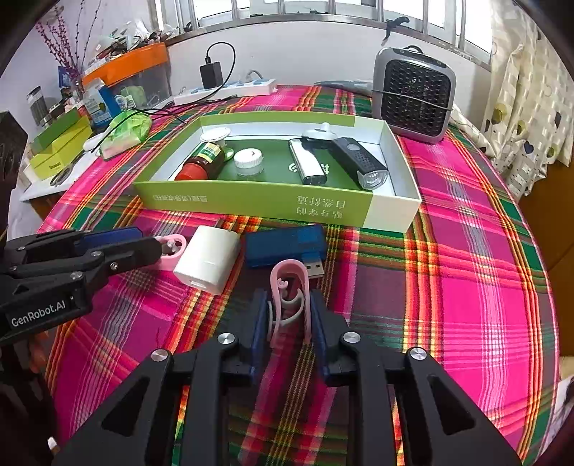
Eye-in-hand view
[request] Estimate how far the surface at (240, 124) lies from the surface at (346, 304) in the physical scene.
[reply] 9.5 inches
[request] Estimate how far the surface at (422, 296) lies from the surface at (473, 270) in the physical scene.
[reply] 2.5 inches
[request] Estimate how far the surface at (210, 134) lies from the surface at (272, 53) in the physical scene.
[reply] 19.8 inches
[request] What's the camera's distance to the surface at (473, 270)?
[reply] 5.1 inches
[request] From the camera's point of view, which is nearer: the surface at (422, 296) or the surface at (240, 124)?
[reply] the surface at (422, 296)
[request] Which is the more faraway one, the surface at (272, 53) or the surface at (346, 304)?
[reply] the surface at (272, 53)
